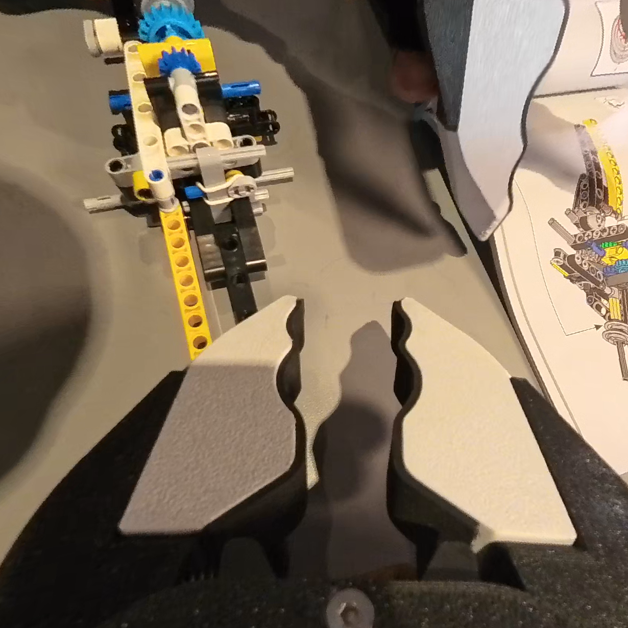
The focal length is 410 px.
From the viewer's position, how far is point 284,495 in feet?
0.230

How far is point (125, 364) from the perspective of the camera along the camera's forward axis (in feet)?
0.528

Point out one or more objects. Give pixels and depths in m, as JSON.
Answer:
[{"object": "partly built lego model", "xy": [183, 136], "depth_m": 0.155}]

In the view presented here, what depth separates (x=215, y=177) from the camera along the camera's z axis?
161 mm

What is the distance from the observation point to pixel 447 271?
0.183 m

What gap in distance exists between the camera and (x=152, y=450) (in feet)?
0.251

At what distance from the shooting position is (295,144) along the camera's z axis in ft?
0.683

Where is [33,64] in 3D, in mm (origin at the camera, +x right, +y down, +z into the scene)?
(-134, -120, 220)

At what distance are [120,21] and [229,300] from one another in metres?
0.119

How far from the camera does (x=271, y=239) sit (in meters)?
0.186

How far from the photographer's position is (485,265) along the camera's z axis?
0.608 feet

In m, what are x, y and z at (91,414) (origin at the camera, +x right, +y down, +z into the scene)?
(-0.078, 0.037, 0.153)

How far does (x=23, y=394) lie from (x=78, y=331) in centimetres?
2.8
